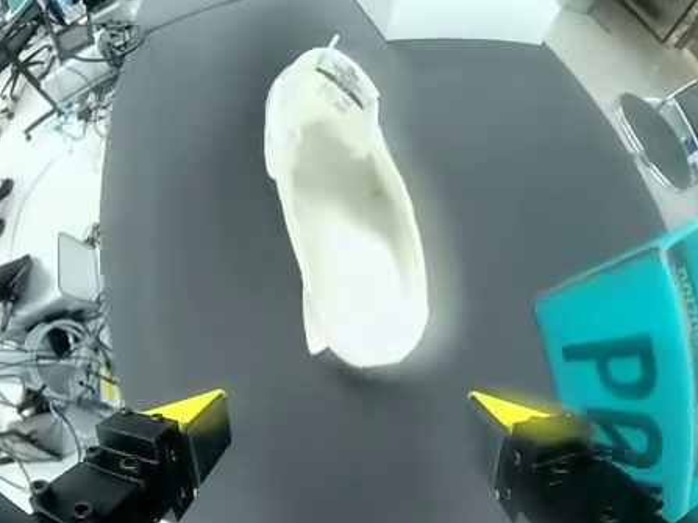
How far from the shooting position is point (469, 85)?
1.162ft

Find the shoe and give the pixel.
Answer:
[347, 220]

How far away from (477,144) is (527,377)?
0.244 m

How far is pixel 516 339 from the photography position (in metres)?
0.266

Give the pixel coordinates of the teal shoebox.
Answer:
(673, 355)

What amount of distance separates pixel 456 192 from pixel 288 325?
20.0 cm

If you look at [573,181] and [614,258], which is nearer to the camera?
[614,258]

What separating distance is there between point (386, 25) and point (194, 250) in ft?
1.196

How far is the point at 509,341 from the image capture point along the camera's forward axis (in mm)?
265

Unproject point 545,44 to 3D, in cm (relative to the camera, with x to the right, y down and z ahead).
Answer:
(34.0, -38.5, 40.7)

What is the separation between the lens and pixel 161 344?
0.839ft

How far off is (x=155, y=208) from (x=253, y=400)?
213 millimetres

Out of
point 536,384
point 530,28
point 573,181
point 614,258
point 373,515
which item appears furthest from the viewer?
point 530,28

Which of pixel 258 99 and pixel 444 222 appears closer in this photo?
pixel 444 222

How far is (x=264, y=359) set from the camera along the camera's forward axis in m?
0.256

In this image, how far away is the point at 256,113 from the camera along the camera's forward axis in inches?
12.93

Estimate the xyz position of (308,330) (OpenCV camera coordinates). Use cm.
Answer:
(-3.3, 5.5, 26.2)

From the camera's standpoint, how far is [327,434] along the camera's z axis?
0.240 m

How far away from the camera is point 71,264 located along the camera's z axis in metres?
0.775
